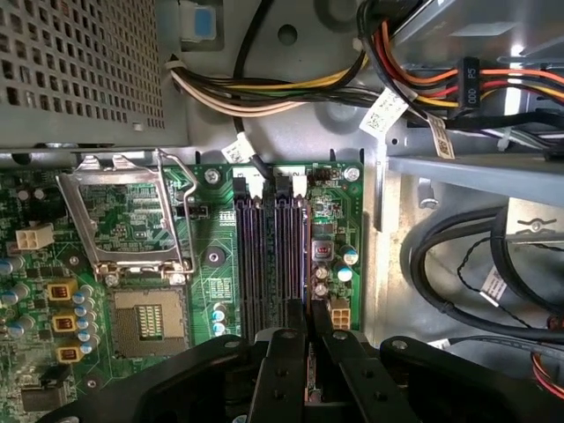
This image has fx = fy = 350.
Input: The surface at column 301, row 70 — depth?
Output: 178 mm
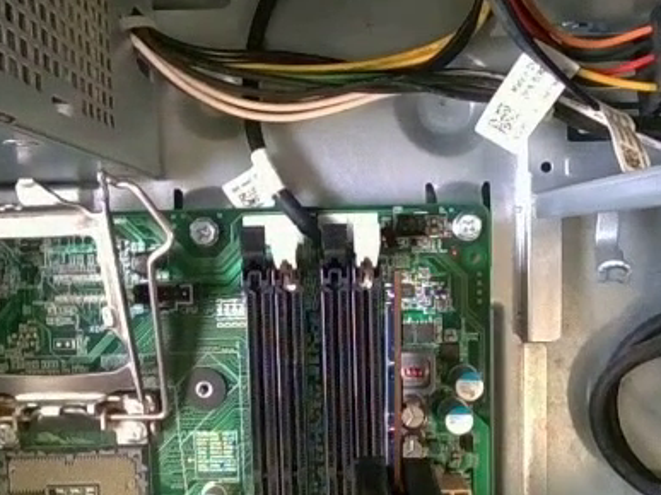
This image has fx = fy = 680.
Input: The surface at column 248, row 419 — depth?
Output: 186 mm
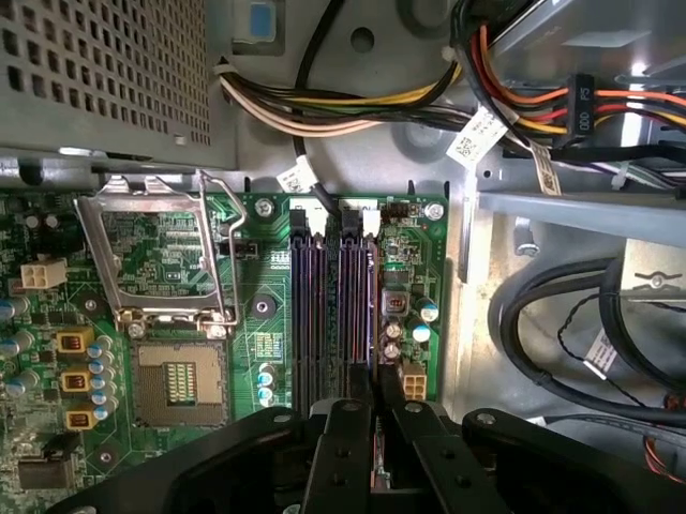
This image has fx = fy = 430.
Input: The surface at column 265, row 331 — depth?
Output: 188 mm
